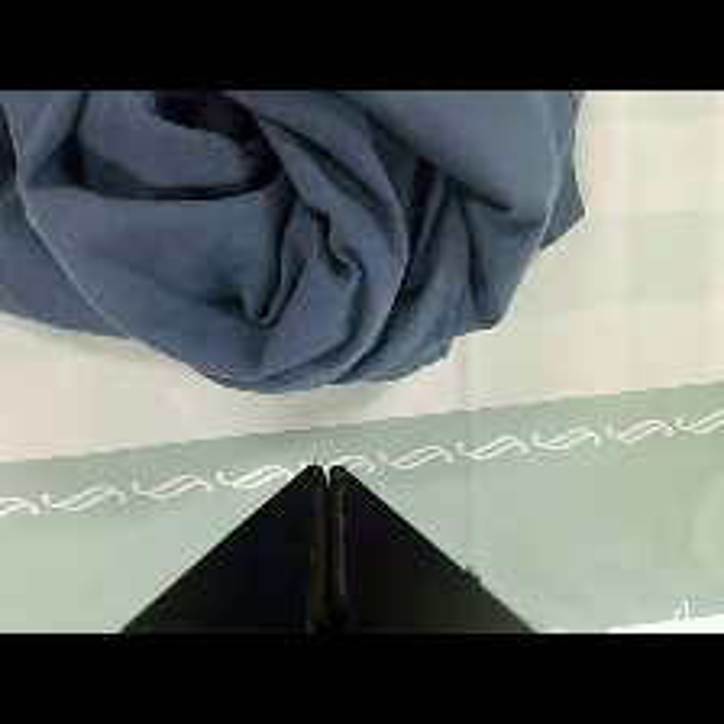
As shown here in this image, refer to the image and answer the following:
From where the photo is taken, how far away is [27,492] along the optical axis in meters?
0.311

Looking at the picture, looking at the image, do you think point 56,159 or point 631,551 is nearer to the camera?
point 56,159

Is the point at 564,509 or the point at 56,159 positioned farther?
the point at 564,509

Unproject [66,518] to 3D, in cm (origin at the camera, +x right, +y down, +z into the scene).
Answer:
(-11.0, 5.9, 31.6)

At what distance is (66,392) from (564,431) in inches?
8.39

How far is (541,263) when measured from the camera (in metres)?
0.332

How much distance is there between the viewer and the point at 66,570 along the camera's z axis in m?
0.319

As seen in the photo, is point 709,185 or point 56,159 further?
point 709,185

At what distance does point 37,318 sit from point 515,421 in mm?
203

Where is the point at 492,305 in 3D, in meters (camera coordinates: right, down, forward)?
(0.063, -0.028, 0.313)

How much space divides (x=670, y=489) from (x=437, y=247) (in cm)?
16.9

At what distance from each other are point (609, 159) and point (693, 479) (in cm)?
15.3

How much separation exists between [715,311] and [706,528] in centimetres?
10.4

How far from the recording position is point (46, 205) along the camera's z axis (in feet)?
0.846

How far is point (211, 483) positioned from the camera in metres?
0.323

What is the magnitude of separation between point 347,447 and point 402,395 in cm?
3.2

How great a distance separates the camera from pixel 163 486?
1.051 feet

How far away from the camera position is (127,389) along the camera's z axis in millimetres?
311

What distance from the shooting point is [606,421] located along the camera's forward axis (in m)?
0.350

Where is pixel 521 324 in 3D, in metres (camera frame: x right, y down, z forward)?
(0.080, -0.022, 0.335)

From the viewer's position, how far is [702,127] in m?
0.334
